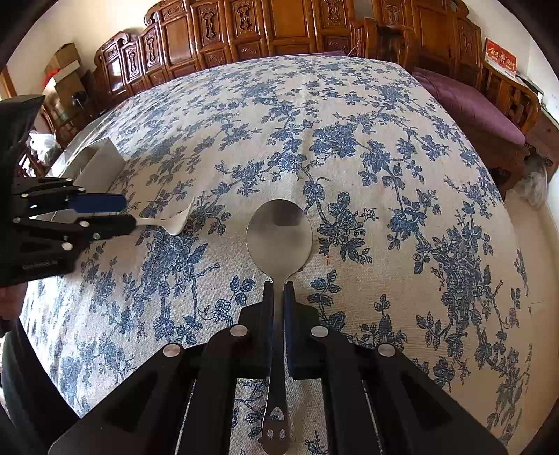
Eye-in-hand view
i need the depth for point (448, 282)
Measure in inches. Roughly 4.5 in from the viewpoint.
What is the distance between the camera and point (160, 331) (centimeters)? It's about 12.6 cm away.
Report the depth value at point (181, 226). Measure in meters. 0.165 m or so.
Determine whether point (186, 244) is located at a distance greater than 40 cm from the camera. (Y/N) N
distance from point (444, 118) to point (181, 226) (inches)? Somewhere around 15.0 in.
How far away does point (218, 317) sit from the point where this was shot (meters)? Estimated at 0.128 m.
